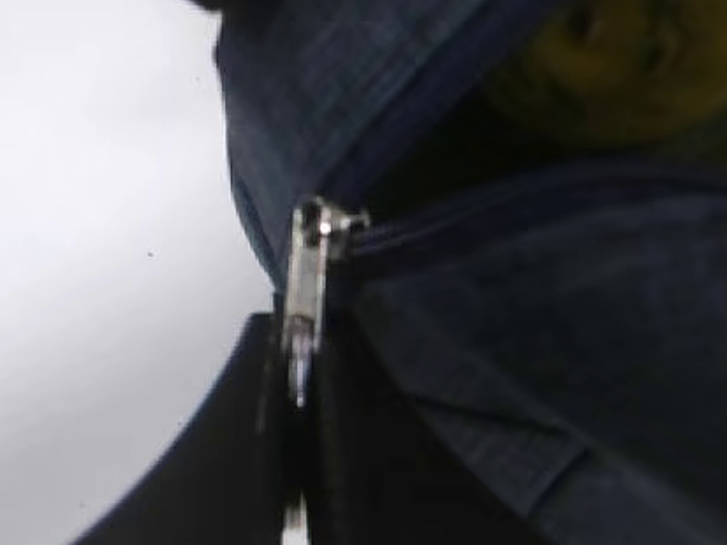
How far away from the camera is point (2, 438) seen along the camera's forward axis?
268 mm

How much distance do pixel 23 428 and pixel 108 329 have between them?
0.126 feet

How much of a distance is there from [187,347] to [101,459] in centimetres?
4.1

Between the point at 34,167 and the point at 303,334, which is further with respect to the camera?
the point at 34,167

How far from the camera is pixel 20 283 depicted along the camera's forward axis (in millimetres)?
286

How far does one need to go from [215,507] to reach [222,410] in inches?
0.67

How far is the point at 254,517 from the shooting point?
0.073 metres

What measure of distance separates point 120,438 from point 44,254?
0.071 metres

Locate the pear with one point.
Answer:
(664, 9)

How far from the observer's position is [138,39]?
31.9 centimetres

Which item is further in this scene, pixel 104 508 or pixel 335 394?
pixel 104 508

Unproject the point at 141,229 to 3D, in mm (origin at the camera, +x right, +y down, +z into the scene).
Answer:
(-75, -14, 289)

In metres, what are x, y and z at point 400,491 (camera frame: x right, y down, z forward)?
(0.003, 0.019, 0.078)

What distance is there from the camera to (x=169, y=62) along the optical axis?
31.3 cm

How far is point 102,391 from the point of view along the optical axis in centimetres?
27.0

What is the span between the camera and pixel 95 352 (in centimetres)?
27.5

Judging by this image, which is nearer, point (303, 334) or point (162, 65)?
point (303, 334)

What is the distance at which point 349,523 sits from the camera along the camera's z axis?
2.91 inches
